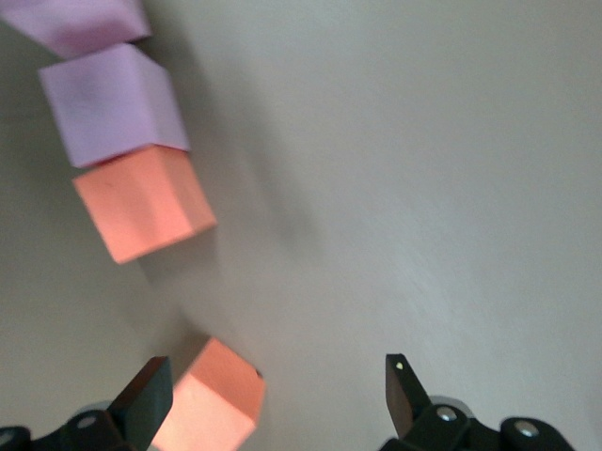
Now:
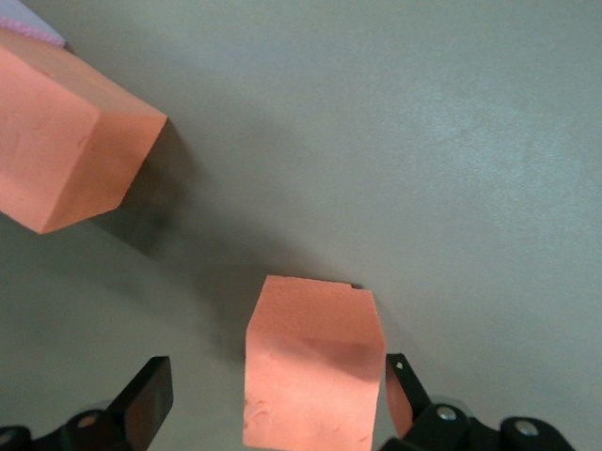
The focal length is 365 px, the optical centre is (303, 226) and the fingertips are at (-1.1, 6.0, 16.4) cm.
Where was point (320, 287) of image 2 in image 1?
[239, 364]
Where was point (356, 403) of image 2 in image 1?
[220, 444]
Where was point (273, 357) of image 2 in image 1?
[194, 397]
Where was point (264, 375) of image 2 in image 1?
[183, 404]
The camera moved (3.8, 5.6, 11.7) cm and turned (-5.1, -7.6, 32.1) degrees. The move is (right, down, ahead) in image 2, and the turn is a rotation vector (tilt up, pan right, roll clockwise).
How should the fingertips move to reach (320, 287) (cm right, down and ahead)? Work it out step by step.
In image 1: (239, 364)
Lens distortion: small
Corrected for the turn = (239, 364) rotated by (5.1, 7.6, -32.1) degrees = (358, 329)
Shift in y = 329 - 287 = 42 px
Pixels from centre = 329 - 226 = 103 px
Depth = (focal length * move down - pixels from centre * move ahead) / shift = (365 * 5.6 - 103 * 11.7) / 42 = (2044 - 1205.1) / 42 = 838.9 / 42 = 20.0 cm
Right of the camera = (x - centre x) * depth / focal length = (320 - 303) * 20.0 / 365 = 0.9 cm
Down from the camera = (y - centre y) * depth / focal length = (287 - 226) * 20.0 / 365 = 3.3 cm
Offset = (right, down, depth) - fingertips = (0.9, 3.3, 20.0) - (-1.1, 6.0, 16.4) = (2.0, -2.7, 3.6) cm
Between the fingers? no
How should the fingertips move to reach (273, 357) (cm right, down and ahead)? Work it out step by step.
In image 1: (194, 397)
Lens distortion: small
Corrected for the turn = (194, 397) rotated by (5.1, 7.6, -32.1) degrees = (338, 375)
Shift in x = 338 - 273 = 65 px
Pixels from centre = 338 - 303 = 35 px
Depth = (focal length * move right - pixels from centre * move ahead) / shift = (365 * 3.8 - 35 * 11.7) / 65 = (1387 - 409.5) / 65 = 977.5 / 65 = 15.0 cm
Right of the camera = (x - centre x) * depth / focal length = (273 - 303) * 15.0 / 365 = -1.2 cm
Down from the camera = (y - centre y) * depth / focal length = (357 - 226) * 15.0 / 365 = 5.4 cm
Offset = (right, down, depth) - fingertips = (-1.2, 5.4, 15.0) - (-1.1, 6.0, 16.4) = (-0.1, -0.6, -1.4) cm
Between the fingers? yes
